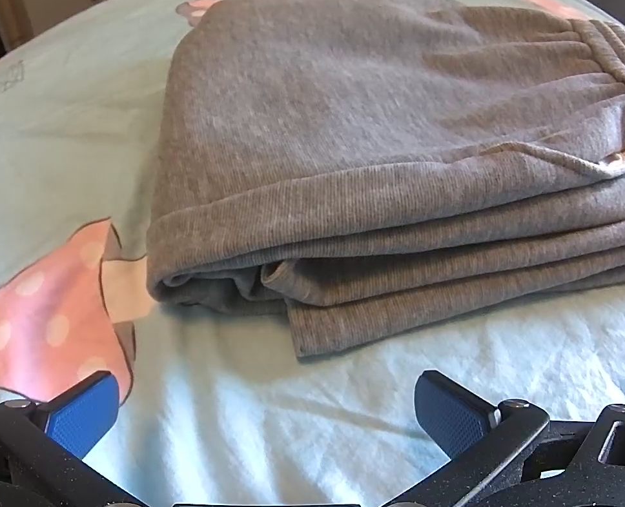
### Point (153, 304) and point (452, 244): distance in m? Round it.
Around 0.13 meters.

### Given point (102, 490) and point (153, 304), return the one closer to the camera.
It looks like point (102, 490) is nearer.

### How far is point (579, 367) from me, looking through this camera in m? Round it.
Approximately 0.18 meters.

